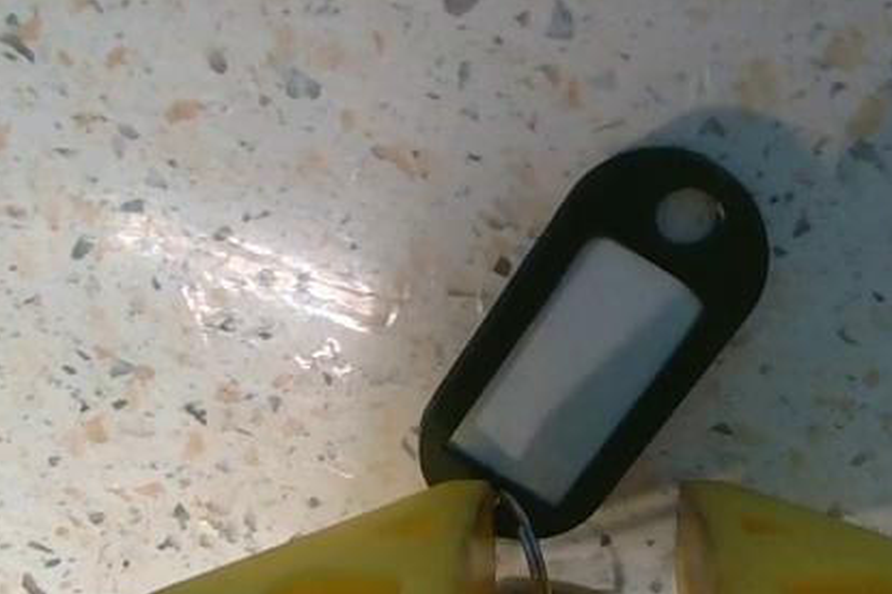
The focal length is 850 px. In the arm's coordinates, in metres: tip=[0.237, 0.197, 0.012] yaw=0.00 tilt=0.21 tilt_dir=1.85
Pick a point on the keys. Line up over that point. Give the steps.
Keys: at (597, 338)
Where the gripper would land: (584, 523)
Offset right in the image ≈ 0.001 m
Offset up in the image ≈ 0.022 m
Image right, in the arm's axes = (cos(yaw), sin(yaw)) = (cos(0.00), sin(0.00)) = (1.000, 0.000)
Image up, in the arm's axes = (-sin(yaw), cos(yaw)) = (0.000, 1.000)
Move = offset right · image right + offset up · image up = 0.001 · (1.000, 0.000) + 0.022 · (0.000, 1.000) = (0.001, 0.022) m
Target = tip + move = (0.237, 0.197) + (0.001, 0.022) = (0.238, 0.219) m
Length of the move = √(0.001² + 0.022²) = 0.022 m
Lined up to begin with (within 0.02 m)? 0.022 ≥ 0.02, so no
